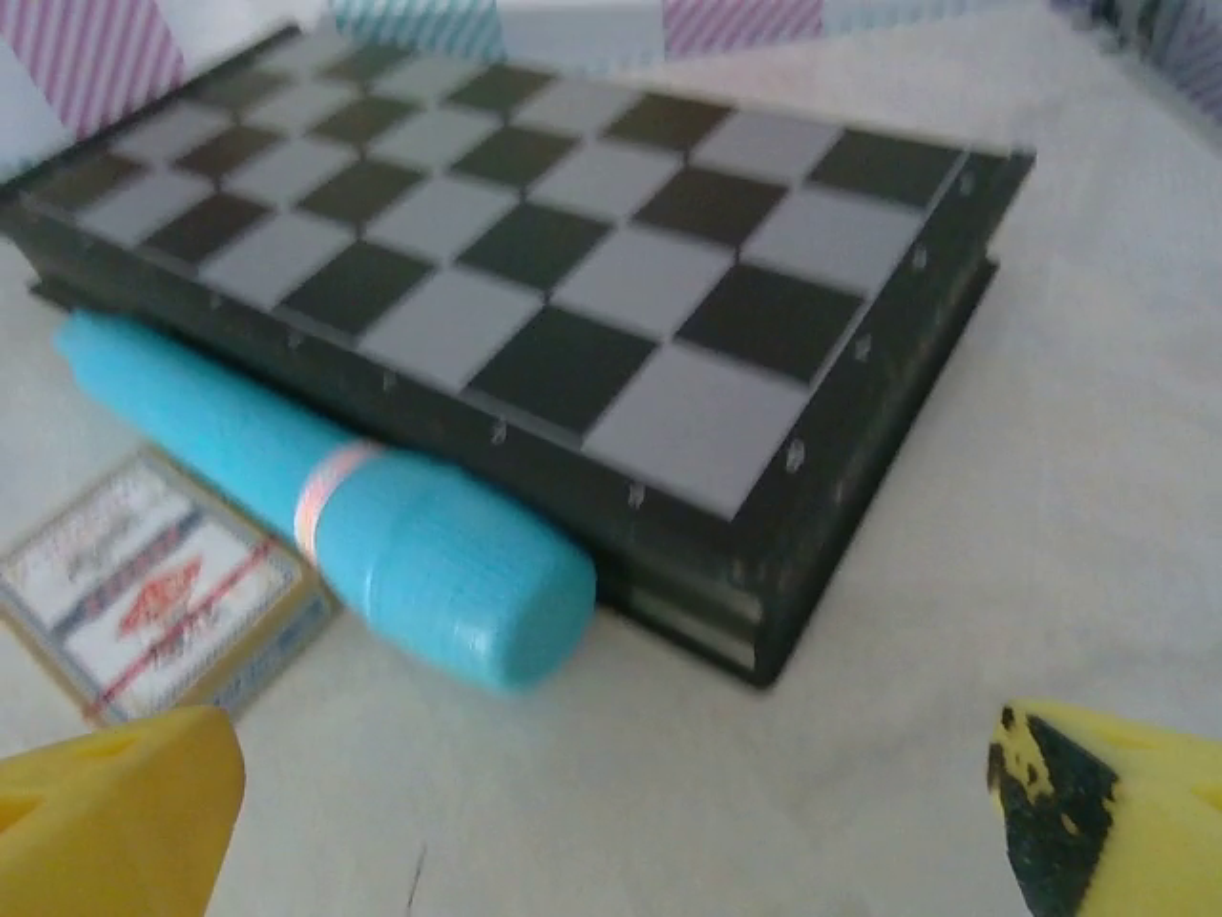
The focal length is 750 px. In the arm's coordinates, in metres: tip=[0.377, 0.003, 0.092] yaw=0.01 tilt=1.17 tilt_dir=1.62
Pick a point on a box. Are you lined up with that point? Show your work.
Box: pixel (149, 597)
Spot straight below the gripper: (656, 887)
Offset right in the picture ≈ -0.127 m
Offset up in the picture ≈ 0.067 m
Picture right, in the arm's axes = (cos(yaw), sin(yaw)) = (cos(0.01), sin(0.01)) = (1.000, 0.010)
Picture up, in the arm's axes = (-sin(yaw), cos(yaw)) = (-0.010, 1.000)
Move = offset right * picture right + offset up * picture up = -0.127 * (1.000, 0.010) + 0.067 * (-0.010, 1.000) = (-0.128, 0.066) m
New position = tip + move = (0.377, 0.003) + (-0.128, 0.066) = (0.249, 0.069) m
Distance to move = sqrt((-0.128)^2 + 0.066^2) = 0.144 m
Lined up (within 0.02 m)? 0.144 >= 0.02, so no
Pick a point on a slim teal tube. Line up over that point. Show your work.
Slim teal tube: pixel (455, 574)
Spot straight below the gripper: (656, 887)
Offset right in the picture ≈ -0.037 m
Offset up in the picture ≈ 0.054 m
Picture right, in the arm's axes = (cos(yaw), sin(yaw)) = (cos(0.01), sin(0.01)) = (1.000, 0.010)
Picture up, in the arm's axes = (-sin(yaw), cos(yaw)) = (-0.010, 1.000)
Move = offset right * picture right + offset up * picture up = -0.037 * (1.000, 0.010) + 0.054 * (-0.010, 1.000) = (-0.038, 0.054) m
New position = tip + move = (0.377, 0.003) + (-0.038, 0.054) = (0.339, 0.057) m
Distance to move = sqrt((-0.038)^2 + 0.054^2) = 0.066 m
Lined up before moving (within 0.02 m)? 0.066 >= 0.02, so no
